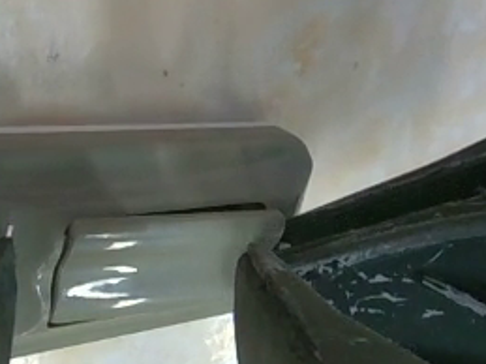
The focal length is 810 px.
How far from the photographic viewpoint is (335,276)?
0.173 meters

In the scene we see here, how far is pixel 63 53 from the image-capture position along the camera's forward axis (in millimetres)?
163

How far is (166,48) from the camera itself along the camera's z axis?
18.1 cm

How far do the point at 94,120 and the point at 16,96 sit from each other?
0.022 meters

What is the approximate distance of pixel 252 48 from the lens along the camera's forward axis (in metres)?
0.201

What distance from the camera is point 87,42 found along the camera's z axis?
0.166 meters

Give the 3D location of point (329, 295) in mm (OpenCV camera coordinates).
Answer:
(17, 24, 175)

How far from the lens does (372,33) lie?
9.09 inches

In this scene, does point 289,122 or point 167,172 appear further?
point 289,122

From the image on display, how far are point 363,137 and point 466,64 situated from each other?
1.92 inches

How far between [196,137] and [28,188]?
0.046 m

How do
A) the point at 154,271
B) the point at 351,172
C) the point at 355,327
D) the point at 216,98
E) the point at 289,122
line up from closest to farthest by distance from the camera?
1. the point at 355,327
2. the point at 154,271
3. the point at 216,98
4. the point at 289,122
5. the point at 351,172

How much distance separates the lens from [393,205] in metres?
0.183

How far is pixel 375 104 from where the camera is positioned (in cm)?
24.6

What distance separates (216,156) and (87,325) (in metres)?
0.047

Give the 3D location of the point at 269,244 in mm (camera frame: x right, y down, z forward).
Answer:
(5, 14, 189)

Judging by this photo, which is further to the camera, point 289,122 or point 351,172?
point 351,172
